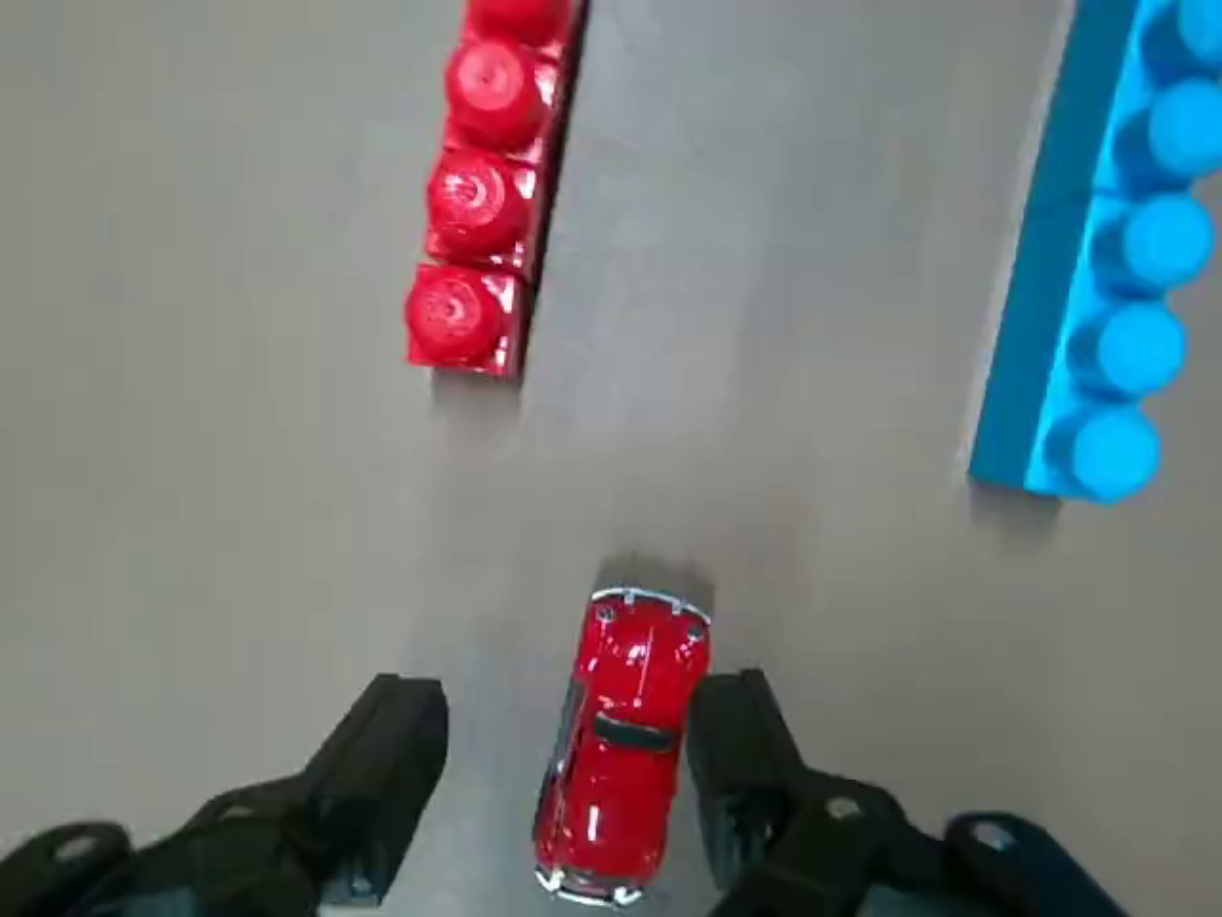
Imagine showing someone this image flipped left-to-right; which object would they see farther right, the car or the blue block at (x=1093, y=339)?
Answer:
the car
If this image were rotated 180 degrees, on which side of the red block at (x=464, y=314) would the blue block at (x=1093, y=339) be, left or right?
Answer:
left
